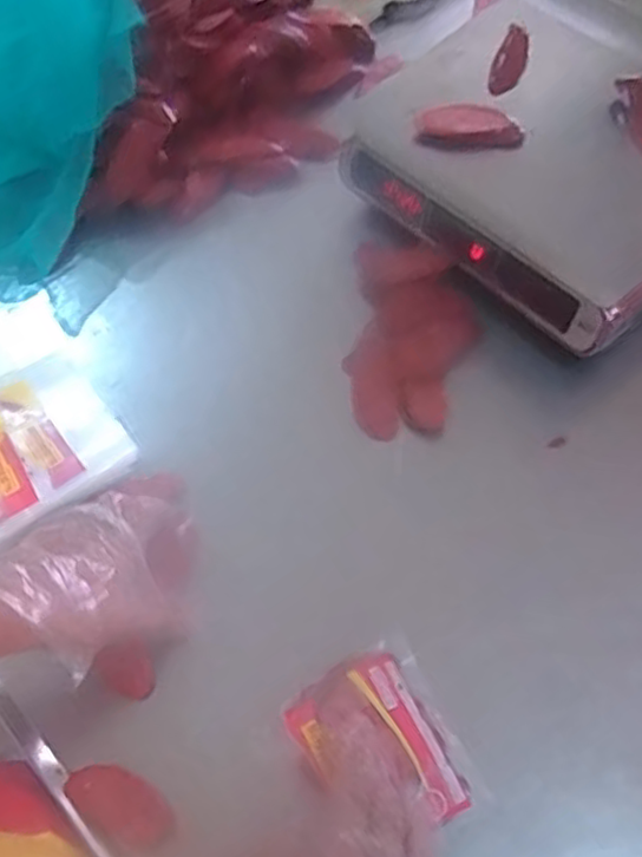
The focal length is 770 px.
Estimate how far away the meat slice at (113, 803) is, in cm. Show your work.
Opposite edges: (74, 770), (166, 841)
Real size ≈ 8.9 cm
Apparent size = √((166 − 74)² + (841 − 770)²) = 116 px
Distance = focal length × real size / apparent size = 770 × 8.9 / 116 = 59.1 cm
